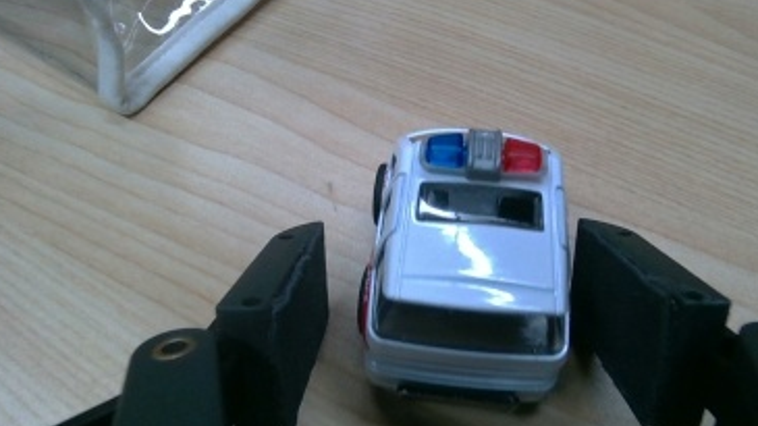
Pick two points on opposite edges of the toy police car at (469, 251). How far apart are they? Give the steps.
True span ~ 5.4 cm
Endpoints: (459, 397), (479, 130)
Span in pixels = sqrt((479 - 459)**2 + (397 - 130)**2) = 268 px
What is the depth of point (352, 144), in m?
0.135
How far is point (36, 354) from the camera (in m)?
0.103
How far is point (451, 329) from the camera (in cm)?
7.5
